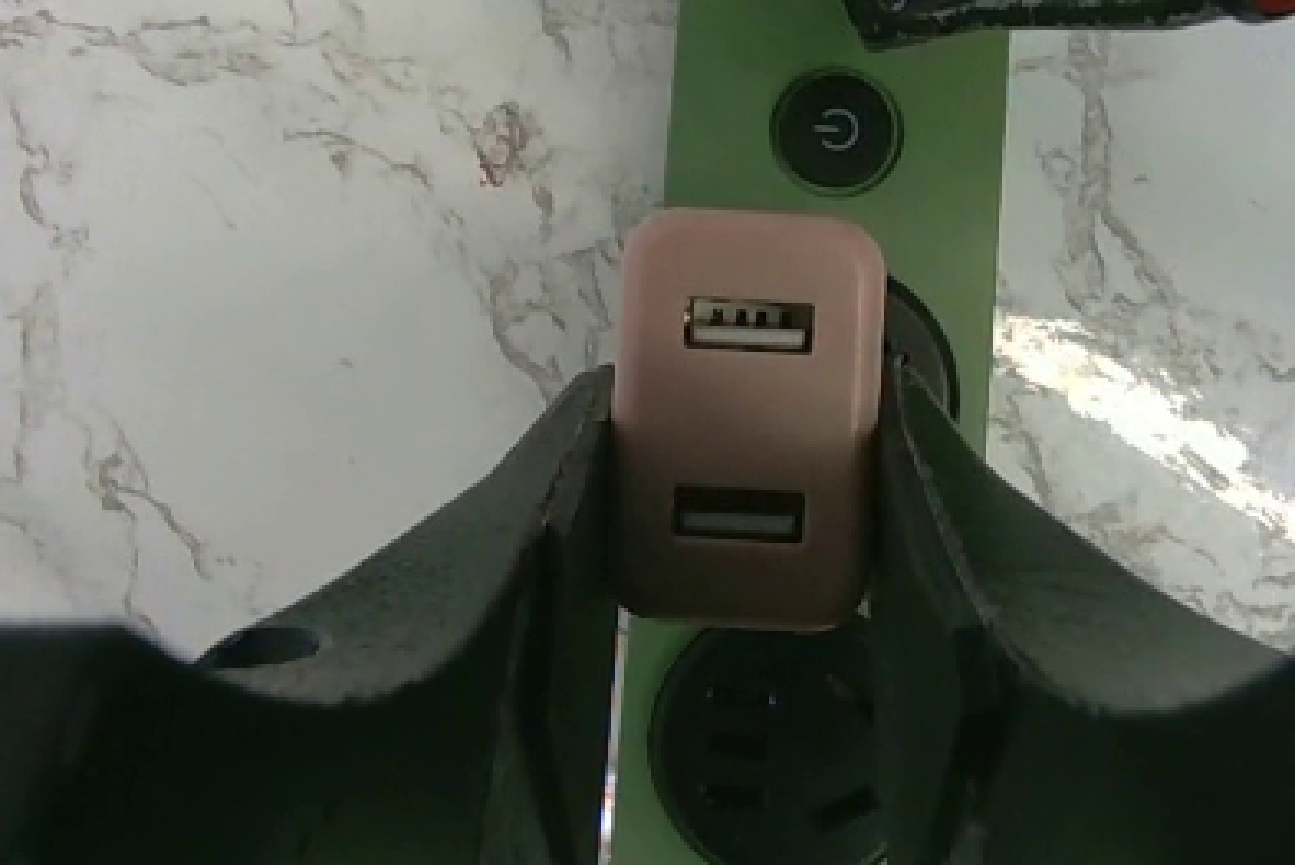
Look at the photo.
<question>Give the depth of the pink plug at (747, 462) relative to the camera. A rough figure will do.</question>
<answer>123 millimeters</answer>
<question>With the gripper opened to 50 millimeters, will the pink plug at (747, 462) fit between the fingers?</question>
<answer>yes</answer>
<question>Actual length of the pink plug at (747, 462), please. A rough figure will do.</question>
<answer>40 millimeters</answer>
